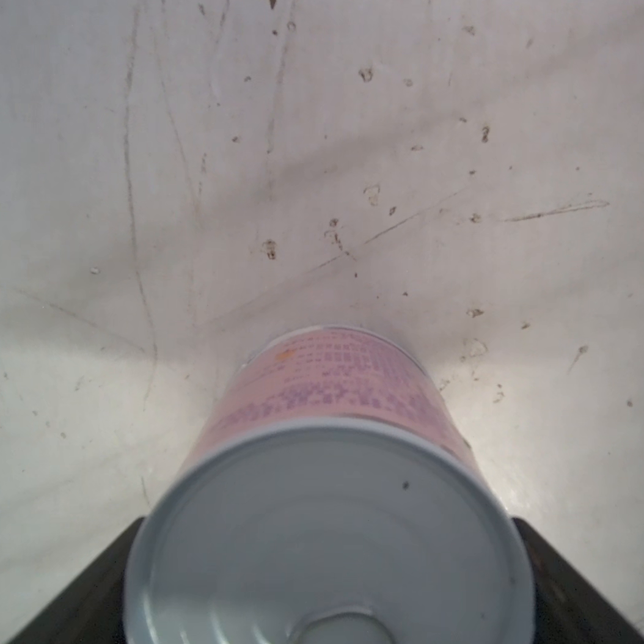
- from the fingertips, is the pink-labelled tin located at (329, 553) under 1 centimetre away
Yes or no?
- no
